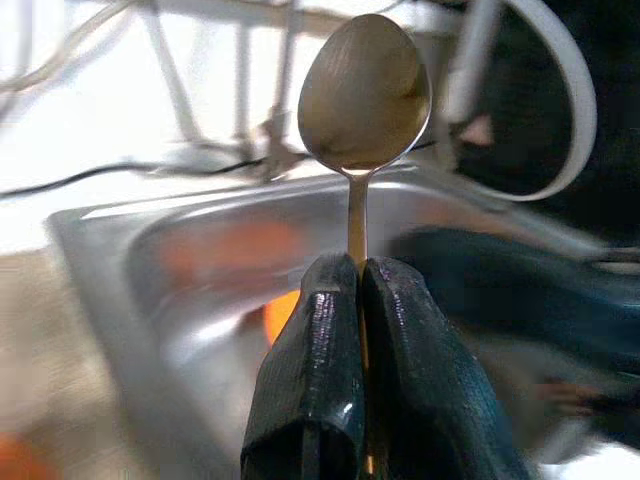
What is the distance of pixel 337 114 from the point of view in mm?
137

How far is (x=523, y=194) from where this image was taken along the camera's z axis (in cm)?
59.1

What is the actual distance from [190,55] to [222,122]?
9.2cm

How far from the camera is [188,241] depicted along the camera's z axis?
0.440m

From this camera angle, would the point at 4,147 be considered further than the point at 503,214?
No

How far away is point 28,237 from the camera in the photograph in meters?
0.345

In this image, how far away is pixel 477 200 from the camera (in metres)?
0.605

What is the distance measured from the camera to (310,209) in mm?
552

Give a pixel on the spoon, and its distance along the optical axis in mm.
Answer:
(362, 111), 134 mm

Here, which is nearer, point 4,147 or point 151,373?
point 151,373

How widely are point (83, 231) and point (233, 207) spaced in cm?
15.9

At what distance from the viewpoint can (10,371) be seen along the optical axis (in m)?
0.227

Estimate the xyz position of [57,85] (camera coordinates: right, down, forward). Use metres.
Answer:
(-0.258, -0.153, 0.391)

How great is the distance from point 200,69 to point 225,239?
20.2cm

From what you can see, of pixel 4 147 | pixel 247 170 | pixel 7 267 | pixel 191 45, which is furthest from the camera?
pixel 247 170

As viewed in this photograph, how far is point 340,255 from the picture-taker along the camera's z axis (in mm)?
106

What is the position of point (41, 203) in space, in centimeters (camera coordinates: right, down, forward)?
(-27.3, -3.9, 39.1)
